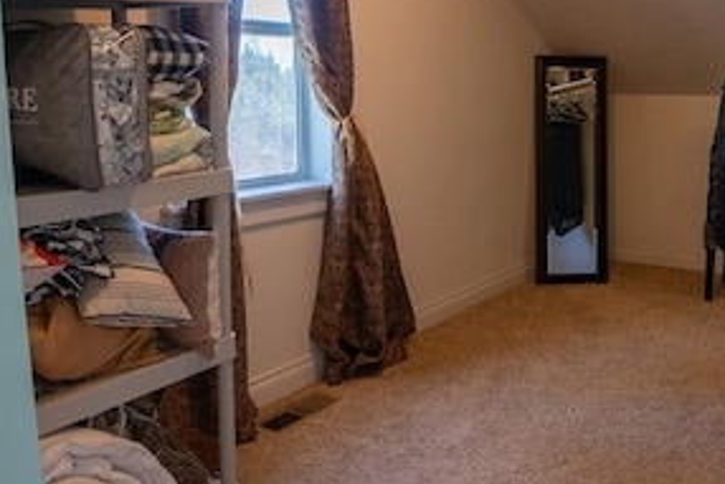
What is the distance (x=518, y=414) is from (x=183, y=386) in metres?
1.12

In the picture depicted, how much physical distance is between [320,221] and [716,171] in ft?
5.81

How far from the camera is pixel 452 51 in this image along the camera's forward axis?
3762 mm

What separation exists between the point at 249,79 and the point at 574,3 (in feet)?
6.13

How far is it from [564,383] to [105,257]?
1815mm

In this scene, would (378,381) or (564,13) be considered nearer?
(378,381)

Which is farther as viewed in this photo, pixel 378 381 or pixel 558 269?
pixel 558 269

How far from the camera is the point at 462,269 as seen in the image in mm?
4047

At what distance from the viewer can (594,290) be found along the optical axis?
169 inches

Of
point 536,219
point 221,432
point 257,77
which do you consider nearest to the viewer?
point 221,432

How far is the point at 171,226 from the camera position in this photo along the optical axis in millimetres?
2599

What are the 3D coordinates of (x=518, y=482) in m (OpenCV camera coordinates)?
(0.46, 0.70, 2.40)

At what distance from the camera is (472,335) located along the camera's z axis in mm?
3666

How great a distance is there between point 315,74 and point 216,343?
3.95ft

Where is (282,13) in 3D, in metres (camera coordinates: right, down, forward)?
(-0.28, -0.85, 3.06)

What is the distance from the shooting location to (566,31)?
4.26 meters

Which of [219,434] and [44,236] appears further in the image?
[219,434]

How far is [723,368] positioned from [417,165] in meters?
1.53

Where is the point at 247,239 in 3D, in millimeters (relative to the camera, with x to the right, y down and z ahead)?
(-386, -13, 2928)

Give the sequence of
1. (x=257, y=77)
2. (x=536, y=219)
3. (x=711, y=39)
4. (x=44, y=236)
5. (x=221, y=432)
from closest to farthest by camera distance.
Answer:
(x=44, y=236), (x=221, y=432), (x=257, y=77), (x=711, y=39), (x=536, y=219)

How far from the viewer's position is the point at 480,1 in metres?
3.90

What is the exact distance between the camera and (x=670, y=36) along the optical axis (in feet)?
12.9

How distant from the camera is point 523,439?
2.66 m
